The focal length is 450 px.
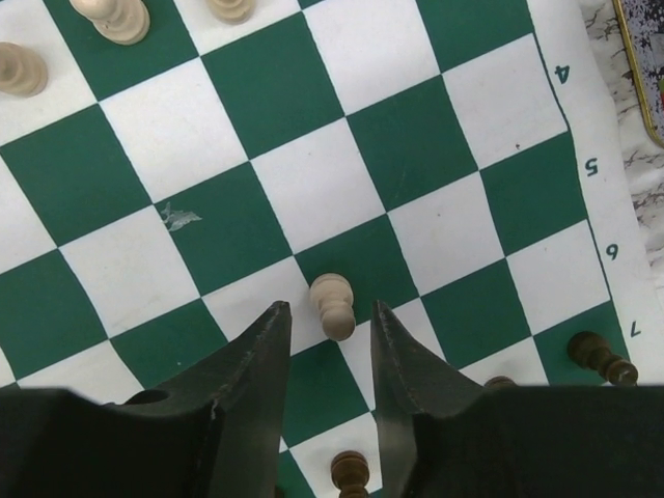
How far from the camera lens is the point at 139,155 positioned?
0.16 metres

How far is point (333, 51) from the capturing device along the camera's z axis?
153mm

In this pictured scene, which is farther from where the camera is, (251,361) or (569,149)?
(569,149)

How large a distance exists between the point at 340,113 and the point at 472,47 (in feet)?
0.17

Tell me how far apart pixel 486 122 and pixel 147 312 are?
0.14 metres

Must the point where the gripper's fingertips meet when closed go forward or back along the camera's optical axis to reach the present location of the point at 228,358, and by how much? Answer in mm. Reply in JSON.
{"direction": "back", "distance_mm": 53}

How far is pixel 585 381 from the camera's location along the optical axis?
188 mm

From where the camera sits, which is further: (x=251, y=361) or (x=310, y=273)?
(x=310, y=273)

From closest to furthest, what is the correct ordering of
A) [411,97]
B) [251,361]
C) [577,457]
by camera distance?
[577,457] → [251,361] → [411,97]

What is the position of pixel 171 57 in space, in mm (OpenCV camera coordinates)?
(-53, -63, 150)

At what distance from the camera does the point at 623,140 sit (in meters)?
0.17

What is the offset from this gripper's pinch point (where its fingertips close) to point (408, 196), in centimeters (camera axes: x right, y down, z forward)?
(2.9, -4.0, 1.6)

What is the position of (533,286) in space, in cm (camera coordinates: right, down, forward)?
(8.1, 1.5, 17.7)

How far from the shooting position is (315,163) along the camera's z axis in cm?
16.1

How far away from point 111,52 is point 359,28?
0.268 ft

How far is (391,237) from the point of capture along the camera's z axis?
0.551ft

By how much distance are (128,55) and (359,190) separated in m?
0.09

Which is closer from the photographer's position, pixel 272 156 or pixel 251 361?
pixel 251 361

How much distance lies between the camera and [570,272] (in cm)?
17.7

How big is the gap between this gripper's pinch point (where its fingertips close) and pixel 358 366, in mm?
41

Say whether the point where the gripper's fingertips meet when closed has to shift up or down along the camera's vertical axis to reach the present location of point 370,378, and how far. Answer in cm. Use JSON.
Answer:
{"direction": "down", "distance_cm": 3.2}

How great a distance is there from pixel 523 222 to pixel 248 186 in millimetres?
105

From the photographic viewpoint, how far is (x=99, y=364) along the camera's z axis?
0.561 ft

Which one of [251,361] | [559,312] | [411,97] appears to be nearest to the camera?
[251,361]

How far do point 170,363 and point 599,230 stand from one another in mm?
175

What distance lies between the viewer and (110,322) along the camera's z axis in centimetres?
16.8

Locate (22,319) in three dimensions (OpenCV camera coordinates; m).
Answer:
(-0.111, 0.025, 0.165)
